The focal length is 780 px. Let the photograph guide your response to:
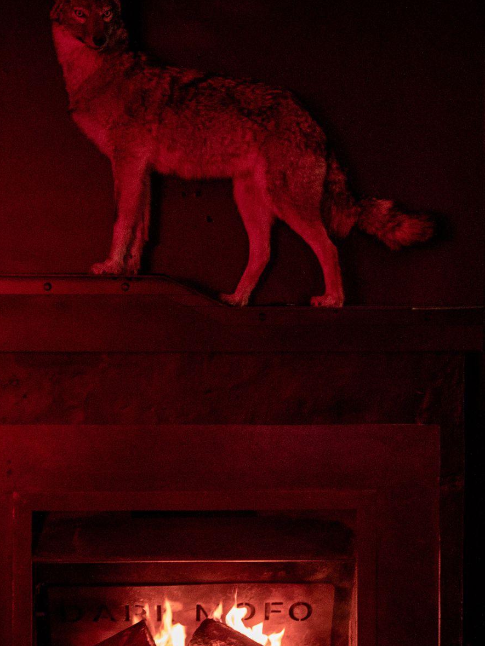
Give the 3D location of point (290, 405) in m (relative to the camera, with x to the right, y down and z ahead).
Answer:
(0.11, 0.19, 1.75)

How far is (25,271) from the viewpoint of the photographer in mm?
1721

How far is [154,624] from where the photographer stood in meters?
1.82

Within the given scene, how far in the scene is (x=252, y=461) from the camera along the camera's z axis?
1.73 metres

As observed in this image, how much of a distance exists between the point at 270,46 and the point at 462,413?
37.0 inches

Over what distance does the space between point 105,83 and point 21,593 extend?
114cm

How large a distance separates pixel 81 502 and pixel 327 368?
620mm

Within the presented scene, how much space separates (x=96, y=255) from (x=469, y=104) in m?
0.91

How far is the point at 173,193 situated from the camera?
1778 millimetres

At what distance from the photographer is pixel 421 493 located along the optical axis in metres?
1.77

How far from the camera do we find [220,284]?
1.77 metres

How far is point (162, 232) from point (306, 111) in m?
0.42

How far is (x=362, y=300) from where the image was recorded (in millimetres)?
1795

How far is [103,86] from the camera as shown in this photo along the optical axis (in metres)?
1.73

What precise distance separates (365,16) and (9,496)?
134 cm

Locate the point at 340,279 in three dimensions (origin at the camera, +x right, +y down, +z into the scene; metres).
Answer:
(0.22, -0.10, 1.76)

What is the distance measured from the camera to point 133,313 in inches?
66.7

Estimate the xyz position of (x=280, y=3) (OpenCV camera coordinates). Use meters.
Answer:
(0.08, -0.73, 1.80)
